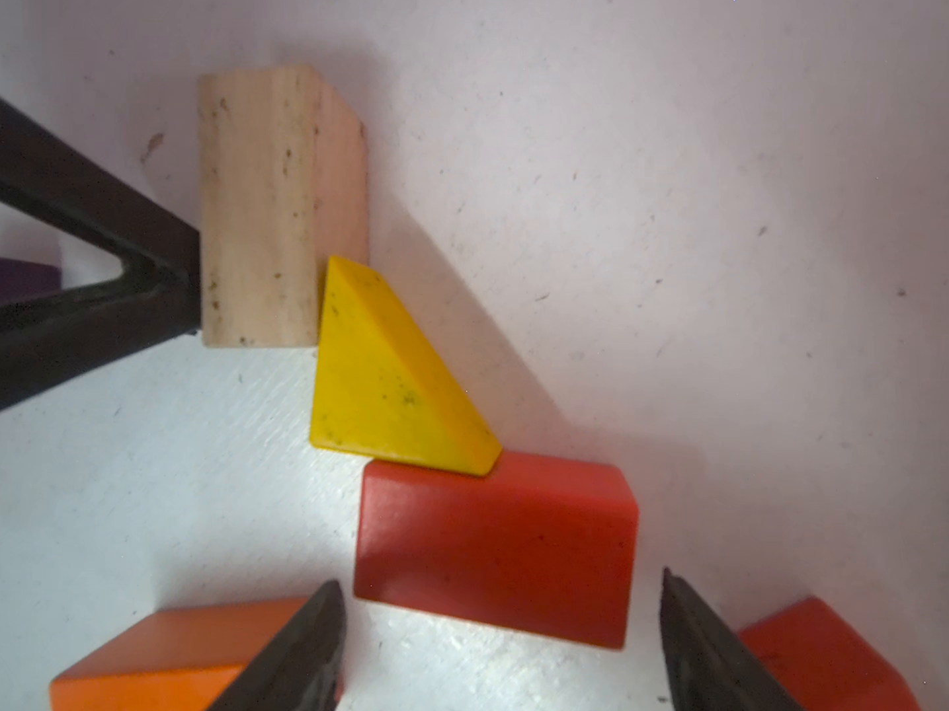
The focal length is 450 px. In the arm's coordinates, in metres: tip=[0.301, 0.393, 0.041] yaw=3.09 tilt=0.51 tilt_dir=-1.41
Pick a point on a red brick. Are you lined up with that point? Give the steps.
Red brick: pixel (497, 545)
Spot straight below the gripper: (512, 604)
Offset right in the image ≈ -0.004 m
Offset up in the image ≈ 0.011 m
Image right, in the arm's axes = (cos(yaw), sin(yaw)) = (cos(3.09), sin(3.09)) = (-0.999, 0.052)
Image up, in the arm's axes = (-sin(yaw), cos(yaw)) = (-0.052, -0.999)
Move = offset right × image right + offset up × image up = -0.004 × (-0.999, 0.052) + 0.011 × (-0.052, -0.999) = (0.003, -0.011) m
Target = tip + move = (0.301, 0.393) + (0.003, -0.011) = (0.304, 0.382) m
Distance to move = √(0.003² + (-0.011)²) = 0.011 m
Lined up (within 0.02 m)? 0.011 < 0.02, so yes
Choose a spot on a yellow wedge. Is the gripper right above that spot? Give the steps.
Yellow wedge: pixel (388, 380)
Spot straight below the gripper: (512, 604)
Offset right in the image ≈ -0.028 m
Offset up in the image ≈ 0.044 m
Image right, in the arm's axes = (cos(yaw), sin(yaw)) = (cos(3.09), sin(3.09)) = (-0.999, 0.052)
Image up, in the arm's axes = (-sin(yaw), cos(yaw)) = (-0.052, -0.999)
Move = offset right × image right + offset up × image up = -0.028 × (-0.999, 0.052) + 0.044 × (-0.052, -0.999) = (0.026, -0.045) m
Target = tip + move = (0.301, 0.393) + (0.026, -0.045) = (0.327, 0.348) m
Distance to move = √(0.026² + (-0.045)²) = 0.052 m
Lined up (within 0.02 m)? 0.052 ≥ 0.02, so no
